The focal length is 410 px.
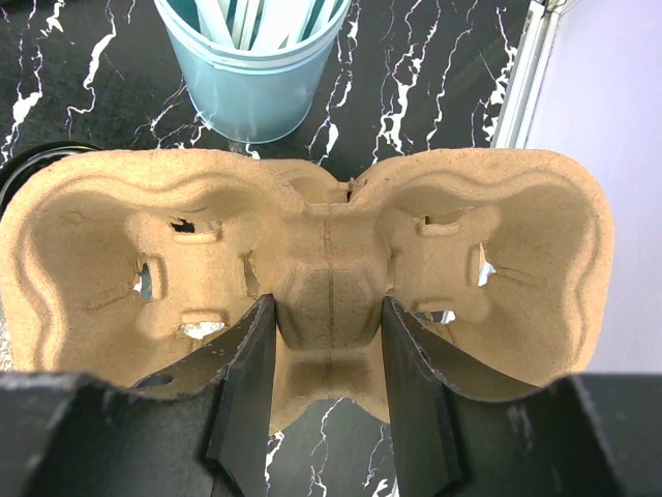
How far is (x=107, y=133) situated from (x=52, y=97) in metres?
0.05

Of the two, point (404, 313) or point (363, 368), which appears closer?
point (404, 313)

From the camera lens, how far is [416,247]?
179 mm

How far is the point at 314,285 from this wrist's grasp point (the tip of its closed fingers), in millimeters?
19

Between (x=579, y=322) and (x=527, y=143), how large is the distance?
0.32 m

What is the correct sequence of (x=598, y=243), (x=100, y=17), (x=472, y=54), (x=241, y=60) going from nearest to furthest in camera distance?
(x=598, y=243) < (x=241, y=60) < (x=100, y=17) < (x=472, y=54)

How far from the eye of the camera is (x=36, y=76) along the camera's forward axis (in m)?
0.31

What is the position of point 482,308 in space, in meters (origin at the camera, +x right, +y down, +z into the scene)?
(0.069, 0.026, 0.190)

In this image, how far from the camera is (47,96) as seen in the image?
1.029ft

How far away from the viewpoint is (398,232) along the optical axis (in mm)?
172

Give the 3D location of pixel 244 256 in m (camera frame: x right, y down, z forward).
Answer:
(-0.038, 0.001, 0.169)

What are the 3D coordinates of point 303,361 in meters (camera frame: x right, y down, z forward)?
(-0.011, 0.039, 0.145)

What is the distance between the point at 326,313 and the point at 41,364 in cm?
9.5

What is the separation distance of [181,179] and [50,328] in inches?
2.63

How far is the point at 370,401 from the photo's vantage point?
146 mm

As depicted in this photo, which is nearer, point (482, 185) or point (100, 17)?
point (482, 185)

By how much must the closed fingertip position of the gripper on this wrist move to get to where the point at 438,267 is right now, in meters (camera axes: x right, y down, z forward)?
(0.048, -0.013, 0.035)

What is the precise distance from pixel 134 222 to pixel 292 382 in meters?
0.09

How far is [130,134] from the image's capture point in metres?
0.33

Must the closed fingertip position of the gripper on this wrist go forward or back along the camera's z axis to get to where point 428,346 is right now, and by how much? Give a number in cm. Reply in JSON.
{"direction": "back", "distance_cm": 5.3}

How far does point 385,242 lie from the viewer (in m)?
0.17

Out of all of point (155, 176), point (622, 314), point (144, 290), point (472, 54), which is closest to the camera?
point (155, 176)

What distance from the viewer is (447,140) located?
1.254ft

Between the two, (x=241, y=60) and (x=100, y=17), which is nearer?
(x=241, y=60)

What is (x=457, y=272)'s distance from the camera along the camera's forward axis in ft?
0.61

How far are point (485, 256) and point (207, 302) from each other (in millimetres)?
127

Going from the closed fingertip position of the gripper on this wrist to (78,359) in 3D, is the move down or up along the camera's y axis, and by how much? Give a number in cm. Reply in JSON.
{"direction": "down", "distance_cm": 1.8}
